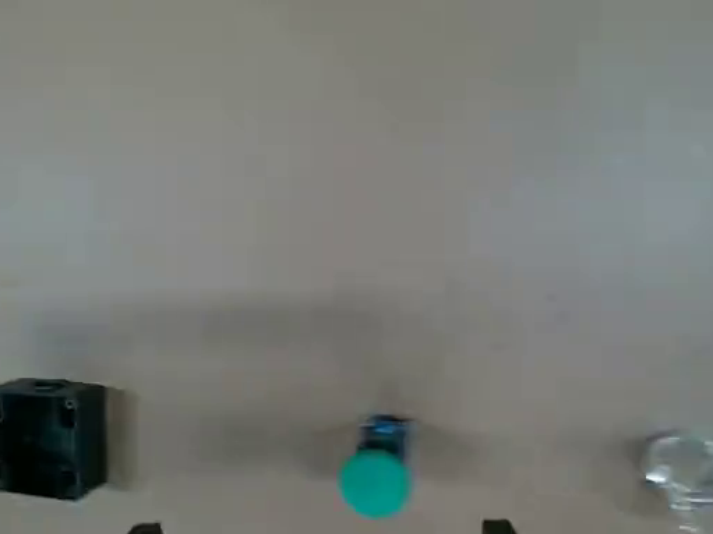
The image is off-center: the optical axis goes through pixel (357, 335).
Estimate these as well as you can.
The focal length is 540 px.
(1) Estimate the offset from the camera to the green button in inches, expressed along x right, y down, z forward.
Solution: (0.4, 3.1, 11.5)
